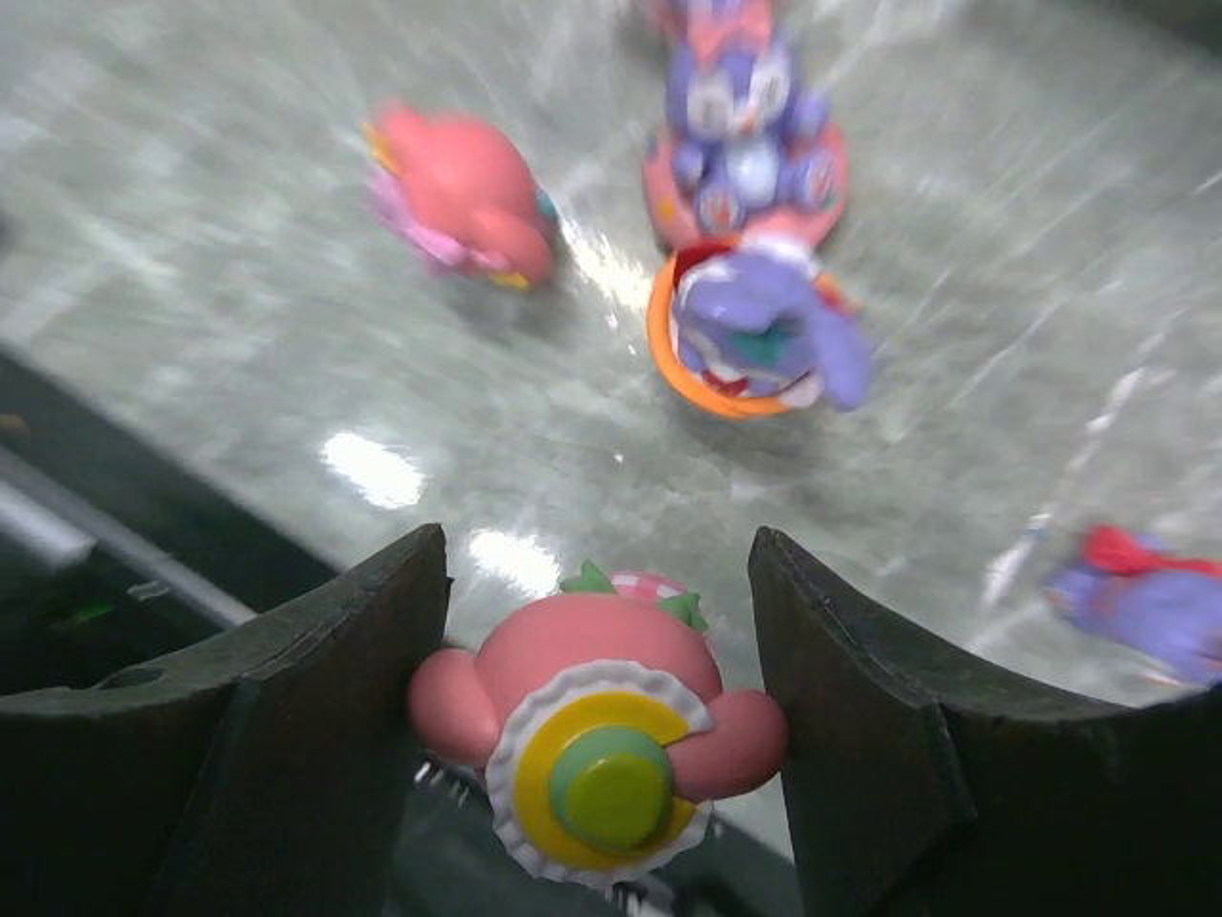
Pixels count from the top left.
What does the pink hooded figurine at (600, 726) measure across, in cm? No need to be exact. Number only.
4

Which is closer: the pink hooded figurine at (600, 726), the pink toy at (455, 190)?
pink hooded figurine

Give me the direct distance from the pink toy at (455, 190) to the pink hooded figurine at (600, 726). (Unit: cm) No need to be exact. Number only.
15

